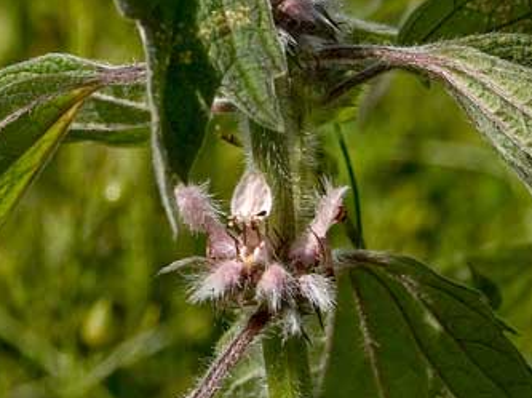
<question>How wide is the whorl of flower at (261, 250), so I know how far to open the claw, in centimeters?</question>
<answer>Approx. 2.1 cm.</answer>
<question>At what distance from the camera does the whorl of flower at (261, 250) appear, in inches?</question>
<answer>Approx. 12.3 in.</answer>
